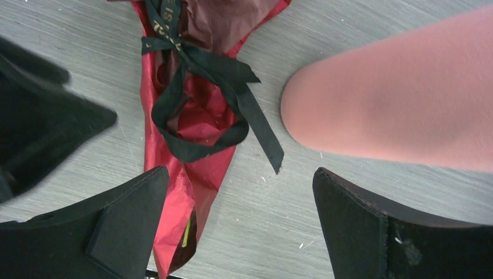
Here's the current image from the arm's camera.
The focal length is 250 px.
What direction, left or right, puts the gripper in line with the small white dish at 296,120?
can't see any small white dish
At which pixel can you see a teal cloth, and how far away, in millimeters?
teal cloth not visible
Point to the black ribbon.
215,65
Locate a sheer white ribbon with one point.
no sheer white ribbon in this image
